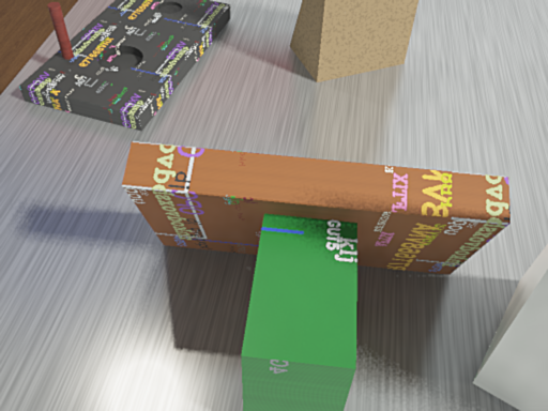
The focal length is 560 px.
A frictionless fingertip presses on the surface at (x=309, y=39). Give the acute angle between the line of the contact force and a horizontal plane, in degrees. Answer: around 0°
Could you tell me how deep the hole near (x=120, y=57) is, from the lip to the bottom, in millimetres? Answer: around 7 mm
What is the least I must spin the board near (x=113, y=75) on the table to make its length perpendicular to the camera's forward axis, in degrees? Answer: around 71°
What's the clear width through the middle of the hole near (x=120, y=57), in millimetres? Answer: around 34 mm
